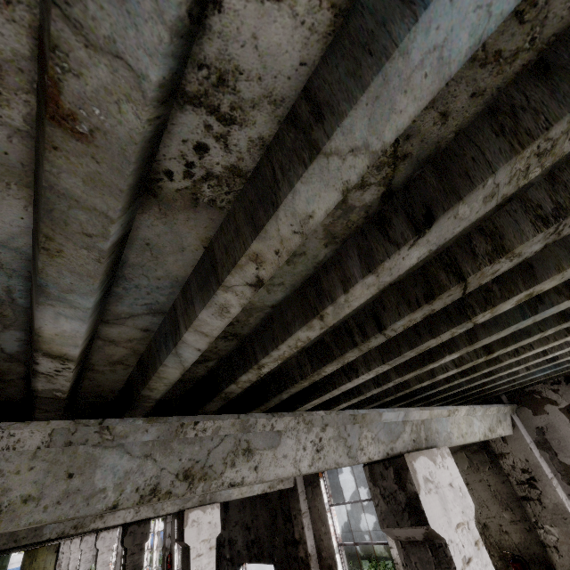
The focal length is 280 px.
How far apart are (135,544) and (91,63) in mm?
14073

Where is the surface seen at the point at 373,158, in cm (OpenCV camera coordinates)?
(23, -33, 74)

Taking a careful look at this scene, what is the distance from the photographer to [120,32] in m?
0.47

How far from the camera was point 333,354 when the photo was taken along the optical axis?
6.33ft

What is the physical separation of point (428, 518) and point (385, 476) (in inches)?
17.9

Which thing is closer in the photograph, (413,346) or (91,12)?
(91,12)

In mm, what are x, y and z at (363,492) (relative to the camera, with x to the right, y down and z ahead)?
(4823, 12724, 17438)

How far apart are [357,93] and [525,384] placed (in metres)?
5.42

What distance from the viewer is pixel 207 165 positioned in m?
0.85

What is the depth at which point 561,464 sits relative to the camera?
419 cm

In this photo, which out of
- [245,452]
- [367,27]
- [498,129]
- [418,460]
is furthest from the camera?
[418,460]

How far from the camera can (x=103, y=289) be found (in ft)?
3.51

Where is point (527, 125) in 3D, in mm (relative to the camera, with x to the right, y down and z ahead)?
(680, -448, 798)

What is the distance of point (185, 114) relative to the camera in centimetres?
73

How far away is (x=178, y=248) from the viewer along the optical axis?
1090mm

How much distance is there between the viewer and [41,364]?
4.19ft

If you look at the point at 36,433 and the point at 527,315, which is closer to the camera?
the point at 36,433

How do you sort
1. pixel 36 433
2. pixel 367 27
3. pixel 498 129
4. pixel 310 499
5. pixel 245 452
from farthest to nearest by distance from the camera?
pixel 310 499 > pixel 245 452 > pixel 36 433 > pixel 498 129 > pixel 367 27

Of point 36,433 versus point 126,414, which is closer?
point 36,433

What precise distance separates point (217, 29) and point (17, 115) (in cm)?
51

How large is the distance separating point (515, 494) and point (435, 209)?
5940mm

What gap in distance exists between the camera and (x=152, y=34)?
1.57ft

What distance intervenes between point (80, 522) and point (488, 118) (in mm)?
8122
